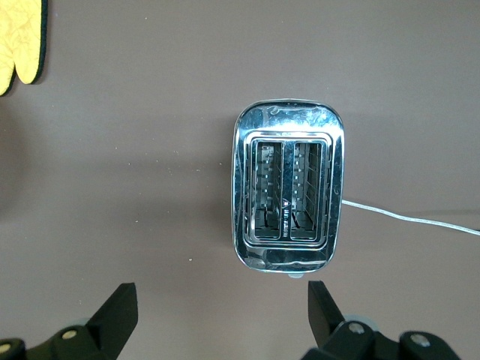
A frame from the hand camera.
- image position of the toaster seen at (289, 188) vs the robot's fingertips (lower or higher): higher
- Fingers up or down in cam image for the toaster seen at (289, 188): up
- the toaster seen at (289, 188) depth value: 40.6 centimetres
